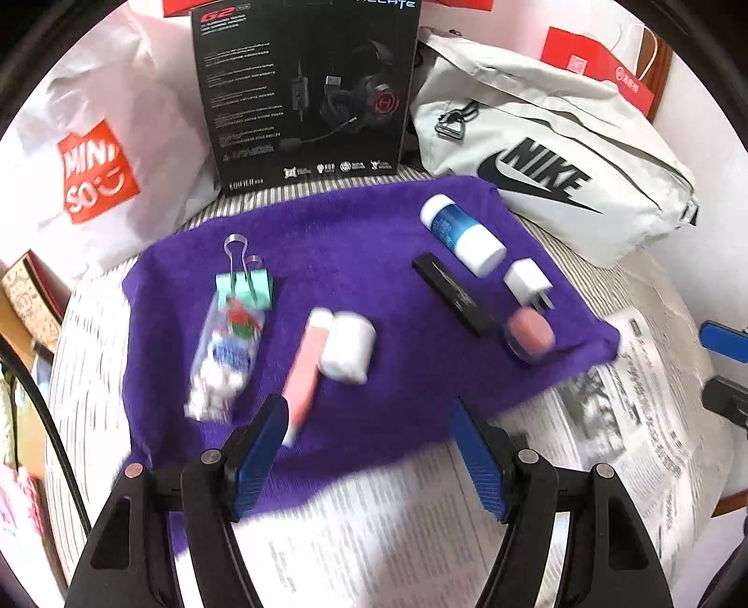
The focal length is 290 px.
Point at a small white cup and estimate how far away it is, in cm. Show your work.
Position in the image: (348, 346)
Edge pixels: (340, 382), (355, 313)
Apparent span = √((355 − 340)² + (382 − 313)²) = 71 px
True span ≈ 4.3 cm
Depth = focal length × true span ÷ apparent span = 290 × 4.3 ÷ 71 = 17.6 cm
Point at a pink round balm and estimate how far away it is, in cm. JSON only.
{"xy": [531, 332], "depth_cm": 16.8}
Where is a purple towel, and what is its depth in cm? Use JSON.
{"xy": [356, 262], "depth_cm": 22.9}
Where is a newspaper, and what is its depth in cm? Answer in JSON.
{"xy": [374, 538], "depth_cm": 13.2}
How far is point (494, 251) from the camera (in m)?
0.204
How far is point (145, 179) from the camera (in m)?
0.167
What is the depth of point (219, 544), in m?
0.042
